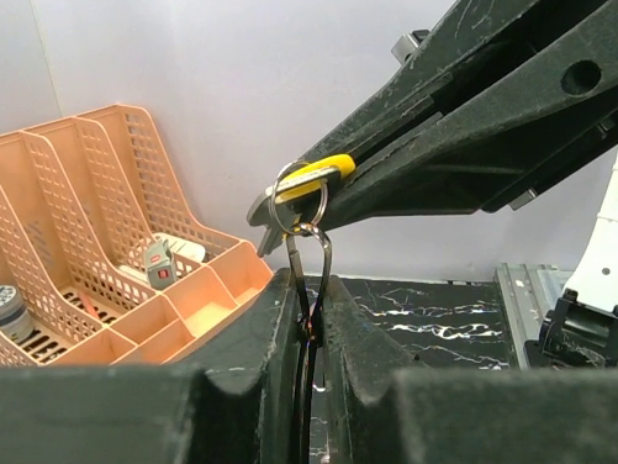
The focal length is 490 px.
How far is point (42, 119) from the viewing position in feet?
2.60

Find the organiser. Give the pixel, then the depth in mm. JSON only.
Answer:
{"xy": [116, 179], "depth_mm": 741}

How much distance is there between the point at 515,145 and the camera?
0.13 metres

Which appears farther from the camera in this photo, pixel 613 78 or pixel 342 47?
pixel 342 47

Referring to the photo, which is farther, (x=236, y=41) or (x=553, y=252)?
(x=553, y=252)

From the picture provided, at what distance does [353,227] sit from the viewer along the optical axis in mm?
810

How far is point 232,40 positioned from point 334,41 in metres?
0.15

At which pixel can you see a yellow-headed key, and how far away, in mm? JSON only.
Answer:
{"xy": [315, 170], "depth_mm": 144}

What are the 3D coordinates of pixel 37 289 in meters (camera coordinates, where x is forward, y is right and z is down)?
(0.681, -0.382, 0.081)

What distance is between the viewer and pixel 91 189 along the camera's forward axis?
0.78 m

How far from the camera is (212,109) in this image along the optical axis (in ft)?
2.47

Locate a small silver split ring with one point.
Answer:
(296,204)

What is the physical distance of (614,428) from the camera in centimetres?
3.1

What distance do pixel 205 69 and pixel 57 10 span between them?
251 millimetres

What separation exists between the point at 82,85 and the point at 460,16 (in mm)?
808

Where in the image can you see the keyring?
(325, 257)

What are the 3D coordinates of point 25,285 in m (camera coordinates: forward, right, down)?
(0.698, -0.409, 0.077)

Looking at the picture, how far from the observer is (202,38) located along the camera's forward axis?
0.70 m

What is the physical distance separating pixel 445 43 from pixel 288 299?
2.97 inches

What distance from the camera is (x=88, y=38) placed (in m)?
0.75

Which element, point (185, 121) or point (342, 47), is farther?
point (185, 121)
